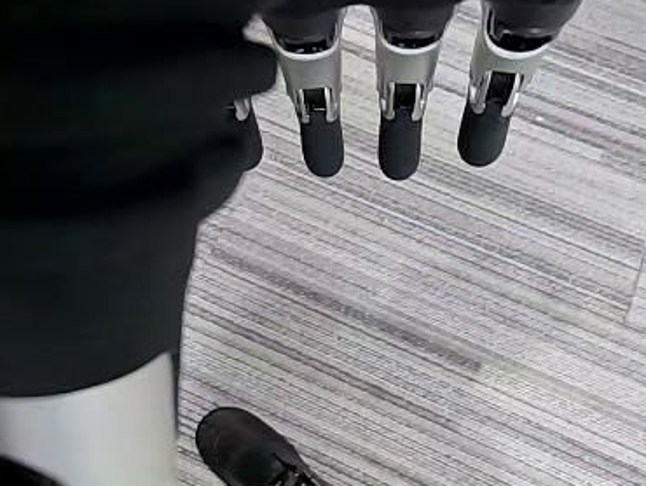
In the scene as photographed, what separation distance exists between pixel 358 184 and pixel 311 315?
0.164 meters

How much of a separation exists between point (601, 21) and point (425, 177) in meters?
0.329

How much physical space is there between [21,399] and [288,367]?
487 millimetres

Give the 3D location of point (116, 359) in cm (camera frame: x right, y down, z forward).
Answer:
(-2.8, 1.6, 7.6)

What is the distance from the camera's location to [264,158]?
650 mm

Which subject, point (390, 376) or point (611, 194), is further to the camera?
point (611, 194)

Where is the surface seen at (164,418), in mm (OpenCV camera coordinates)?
(-25, 28, 86)

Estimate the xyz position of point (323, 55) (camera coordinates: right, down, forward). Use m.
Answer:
(0.000, -0.048, 0.146)

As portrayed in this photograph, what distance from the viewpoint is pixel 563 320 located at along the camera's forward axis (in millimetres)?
557

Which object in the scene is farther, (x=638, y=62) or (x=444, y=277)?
(x=638, y=62)

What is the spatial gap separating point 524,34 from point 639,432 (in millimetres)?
543

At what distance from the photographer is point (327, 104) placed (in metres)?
0.169

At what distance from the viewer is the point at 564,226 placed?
0.602 metres

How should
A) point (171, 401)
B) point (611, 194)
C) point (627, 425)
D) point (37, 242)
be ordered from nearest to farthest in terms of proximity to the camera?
point (37, 242) < point (171, 401) < point (627, 425) < point (611, 194)

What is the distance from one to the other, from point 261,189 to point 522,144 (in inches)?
12.26

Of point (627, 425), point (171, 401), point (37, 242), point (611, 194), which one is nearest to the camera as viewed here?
point (37, 242)

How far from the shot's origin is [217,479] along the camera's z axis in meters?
0.508

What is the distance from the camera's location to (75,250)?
65 mm

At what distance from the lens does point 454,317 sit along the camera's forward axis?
0.564 m

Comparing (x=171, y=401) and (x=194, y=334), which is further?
(x=194, y=334)

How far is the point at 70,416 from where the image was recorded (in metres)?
0.076

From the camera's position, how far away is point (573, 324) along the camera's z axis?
55.5 centimetres

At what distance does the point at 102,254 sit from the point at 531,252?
22.95 inches
